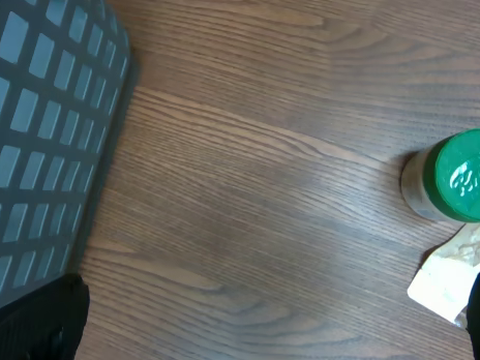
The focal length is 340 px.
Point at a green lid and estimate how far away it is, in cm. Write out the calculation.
Pixel: (478, 175)
Edge pixels: (478, 129), (478, 221)
Apparent span = 221 − 129 = 92 px
Physical span ≈ 6.3 cm
Depth = focal length × physical span / apparent span = 340 × 6.3 / 92 = 23.3 cm
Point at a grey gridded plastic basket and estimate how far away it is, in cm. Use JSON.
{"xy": [36, 68], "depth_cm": 20.3}
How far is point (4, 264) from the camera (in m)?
0.218
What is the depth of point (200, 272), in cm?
32.4
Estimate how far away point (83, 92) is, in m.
0.255
